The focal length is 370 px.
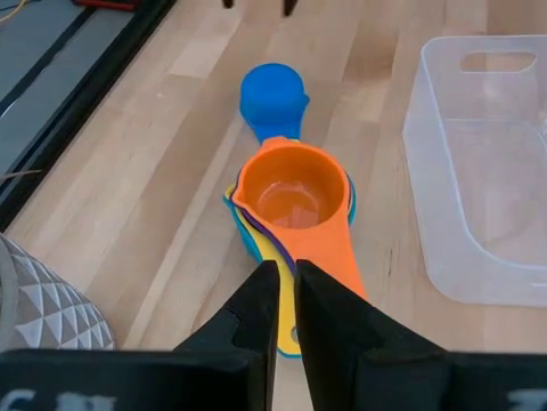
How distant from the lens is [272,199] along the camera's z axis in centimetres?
27.3

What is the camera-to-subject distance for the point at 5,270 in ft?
0.499

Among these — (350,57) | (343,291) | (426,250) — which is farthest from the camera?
(350,57)

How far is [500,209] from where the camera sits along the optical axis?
0.310 meters

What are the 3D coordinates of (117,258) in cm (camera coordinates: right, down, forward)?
(-12.4, 4.2, 28.4)

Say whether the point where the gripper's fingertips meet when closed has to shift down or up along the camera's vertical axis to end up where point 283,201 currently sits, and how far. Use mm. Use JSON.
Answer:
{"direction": "up", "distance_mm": 23}

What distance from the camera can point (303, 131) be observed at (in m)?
0.359

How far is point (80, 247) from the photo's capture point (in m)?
0.290

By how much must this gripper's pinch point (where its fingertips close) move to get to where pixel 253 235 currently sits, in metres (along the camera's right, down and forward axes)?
(-0.016, -0.001, 0.130)

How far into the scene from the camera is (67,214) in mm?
307

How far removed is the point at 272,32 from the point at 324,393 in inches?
17.50

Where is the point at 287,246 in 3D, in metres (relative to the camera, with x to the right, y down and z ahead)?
(0.008, 0.025, 0.225)

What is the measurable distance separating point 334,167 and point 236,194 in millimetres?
71

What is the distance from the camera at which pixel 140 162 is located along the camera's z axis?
338 mm

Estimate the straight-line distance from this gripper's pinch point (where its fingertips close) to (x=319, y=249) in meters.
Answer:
0.116

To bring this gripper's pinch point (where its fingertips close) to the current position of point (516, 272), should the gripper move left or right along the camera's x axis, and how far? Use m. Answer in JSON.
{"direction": "right", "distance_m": 0.131}

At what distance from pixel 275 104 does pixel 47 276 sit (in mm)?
240

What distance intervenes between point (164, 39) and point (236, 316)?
1.479 feet

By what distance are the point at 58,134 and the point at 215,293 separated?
222 mm

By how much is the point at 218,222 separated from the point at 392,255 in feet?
0.458

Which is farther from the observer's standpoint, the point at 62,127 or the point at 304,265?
the point at 62,127

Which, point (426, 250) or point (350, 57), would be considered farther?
point (350, 57)

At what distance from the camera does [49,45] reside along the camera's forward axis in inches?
72.62

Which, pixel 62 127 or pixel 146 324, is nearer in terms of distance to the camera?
pixel 146 324

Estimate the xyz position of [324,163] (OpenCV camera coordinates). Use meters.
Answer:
(0.035, -0.029, 0.265)

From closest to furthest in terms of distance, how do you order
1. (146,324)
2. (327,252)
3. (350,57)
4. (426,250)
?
(327,252)
(146,324)
(426,250)
(350,57)

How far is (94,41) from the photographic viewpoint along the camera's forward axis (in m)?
1.854
